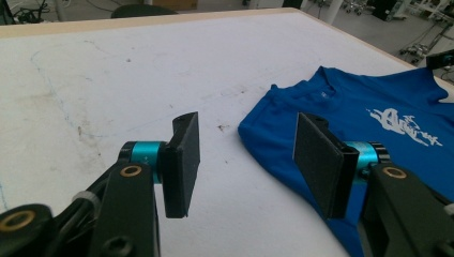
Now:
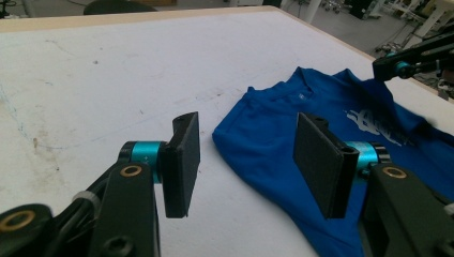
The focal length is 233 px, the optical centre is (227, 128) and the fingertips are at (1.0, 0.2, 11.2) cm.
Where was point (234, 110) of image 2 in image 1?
[258, 106]
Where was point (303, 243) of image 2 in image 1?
[326, 232]
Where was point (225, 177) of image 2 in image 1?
[250, 168]
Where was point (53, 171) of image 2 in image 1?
[95, 156]
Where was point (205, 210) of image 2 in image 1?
[231, 197]
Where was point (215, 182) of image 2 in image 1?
[241, 172]
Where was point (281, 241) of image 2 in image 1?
[304, 229]
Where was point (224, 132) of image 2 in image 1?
[249, 126]
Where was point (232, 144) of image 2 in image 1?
[257, 137]
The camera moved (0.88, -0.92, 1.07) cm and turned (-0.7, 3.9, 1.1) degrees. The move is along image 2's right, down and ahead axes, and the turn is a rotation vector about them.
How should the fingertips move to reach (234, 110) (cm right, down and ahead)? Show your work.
In image 1: (258, 106)
Lens distortion: small
With the camera's turn undone = (258, 106) rotated by (0.7, -3.9, -1.1) degrees = (242, 103)
Parallax in x = 242 − 234 = 8 px, too small to triangulate
Depth ≈ 26.4 cm
Right of the camera = (x − centre x) × depth ÷ focal length = (234 − 227) × 26.4 ÷ 233 = 0.8 cm
Down from the camera = (y − centre y) × depth ÷ focal length = (110 − 128) × 26.4 ÷ 233 = -2.0 cm
From the fingertips = (right, down, depth) − fingertips = (0.8, -2.0, 26.4) − (1.0, 0.2, 11.2) = (-0.2, -2.2, 15.2) cm
Between the fingers? no
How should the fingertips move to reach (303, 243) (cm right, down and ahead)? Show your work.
In image 1: (326, 232)
Lens distortion: small
With the camera's turn undone = (326, 232) rotated by (0.7, -3.9, -1.1) degrees = (309, 224)
Parallax in y = 224 − 243 = -19 px
Pixels from centre = 224 − 128 = 96 px
Depth = (focal length × move down − pixels from centre × move ahead) ÷ parallax = (233 × (-0.92) − 96 × 1.07) ÷ (-19) = (-214.36 − 102.72) ÷ (-19) = -317.08 ÷ (-19) = 16.7 cm
Right of the camera = (x − centre x) × depth ÷ focal length = (303 − 227) × 16.7 ÷ 233 = 5.4 cm
Down from the camera = (y − centre y) × depth ÷ focal length = (243 − 128) × 16.7 ÷ 233 = 8.2 cm
From the fingertips = (right, down, depth) − fingertips = (5.4, 8.2, 16.7) − (1.0, 0.2, 11.2) = (4.4, 8.0, 5.5) cm
Between the fingers? no
